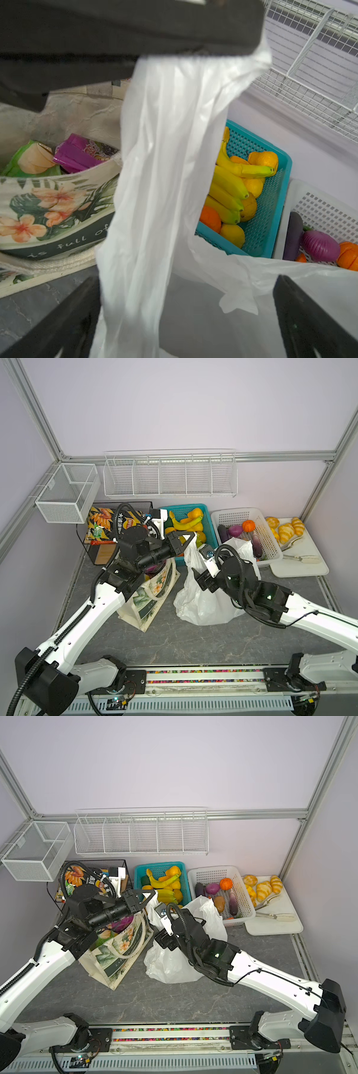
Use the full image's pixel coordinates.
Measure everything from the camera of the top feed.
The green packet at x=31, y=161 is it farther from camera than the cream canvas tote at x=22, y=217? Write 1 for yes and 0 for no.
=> 1
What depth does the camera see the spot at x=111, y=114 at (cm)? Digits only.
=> 34.3
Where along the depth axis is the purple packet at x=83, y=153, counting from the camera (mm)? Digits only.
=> 290
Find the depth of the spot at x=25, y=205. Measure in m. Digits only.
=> 0.188
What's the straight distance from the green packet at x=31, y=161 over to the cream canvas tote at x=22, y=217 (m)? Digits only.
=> 0.105
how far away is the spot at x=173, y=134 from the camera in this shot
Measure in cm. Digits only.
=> 6.5
